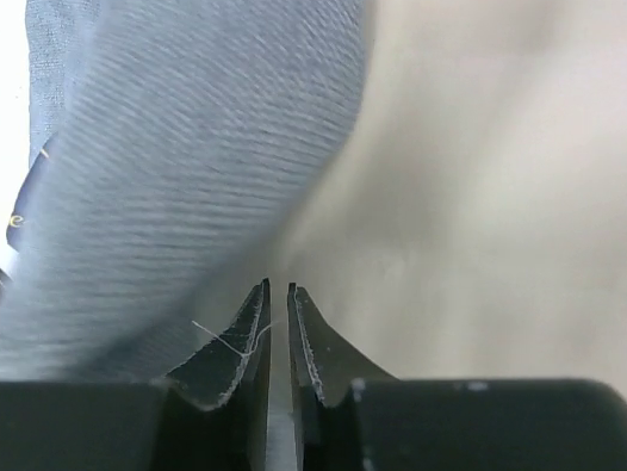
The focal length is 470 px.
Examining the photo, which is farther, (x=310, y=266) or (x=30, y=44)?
(x=30, y=44)

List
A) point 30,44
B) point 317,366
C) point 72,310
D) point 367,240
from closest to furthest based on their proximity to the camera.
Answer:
point 317,366 → point 72,310 → point 367,240 → point 30,44

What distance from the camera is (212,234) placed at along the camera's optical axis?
0.173m

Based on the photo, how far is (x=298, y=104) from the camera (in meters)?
0.195

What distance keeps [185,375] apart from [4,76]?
547 mm

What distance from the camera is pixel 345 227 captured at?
238mm

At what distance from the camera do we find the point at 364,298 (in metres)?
0.236

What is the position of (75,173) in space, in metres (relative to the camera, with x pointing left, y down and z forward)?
(0.080, -0.021, 0.152)

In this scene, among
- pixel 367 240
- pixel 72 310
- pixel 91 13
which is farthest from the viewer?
pixel 91 13

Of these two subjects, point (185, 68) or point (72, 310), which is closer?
point (72, 310)

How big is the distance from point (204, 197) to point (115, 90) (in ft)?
0.163

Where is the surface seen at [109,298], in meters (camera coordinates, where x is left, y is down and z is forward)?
(0.067, 0.021, 0.149)

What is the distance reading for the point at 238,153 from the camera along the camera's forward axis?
0.179 meters

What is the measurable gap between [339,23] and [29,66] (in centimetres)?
39.3

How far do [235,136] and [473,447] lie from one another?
161 mm

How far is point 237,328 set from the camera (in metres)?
0.108

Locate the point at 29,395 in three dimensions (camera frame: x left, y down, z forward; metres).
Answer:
(0.021, 0.012, 0.033)

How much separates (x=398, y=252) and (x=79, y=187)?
14.2 cm

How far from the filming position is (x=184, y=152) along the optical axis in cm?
16.7

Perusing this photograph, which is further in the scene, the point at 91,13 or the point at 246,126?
the point at 91,13

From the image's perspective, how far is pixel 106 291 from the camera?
149mm

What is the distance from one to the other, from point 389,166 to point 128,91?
120 mm

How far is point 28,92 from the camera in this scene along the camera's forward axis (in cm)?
45.7
